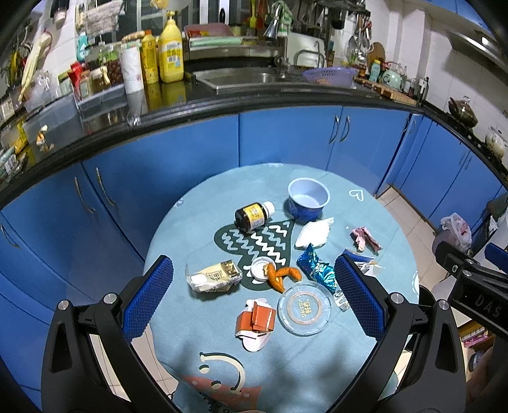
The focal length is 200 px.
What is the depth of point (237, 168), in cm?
50.8
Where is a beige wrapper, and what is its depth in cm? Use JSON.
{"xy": [214, 275], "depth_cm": 28.1}
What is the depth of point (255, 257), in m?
0.33
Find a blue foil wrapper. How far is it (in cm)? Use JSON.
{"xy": [316, 270], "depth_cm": 29.1}
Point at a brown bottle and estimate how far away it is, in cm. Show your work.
Location: (252, 216)
Edge pixels: (249, 204), (260, 226)
Size in the image = sqrt((260 - 249)^2 + (226 - 204)^2) = 25 px
Physical size: about 4.5 cm
Depth = focal length * physical size / size in the image = 200 * 4.5 / 25 = 36.0 cm
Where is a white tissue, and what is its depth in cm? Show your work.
Location: (313, 234)
Edge pixels: (311, 221), (317, 247)
Size in the image = sqrt((317 - 311)^2 + (247 - 221)^2) = 27 px
Physical size: about 4.8 cm
Depth = focal length * physical size / size in the image = 200 * 4.8 / 27 = 35.6 cm
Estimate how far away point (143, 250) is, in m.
0.55
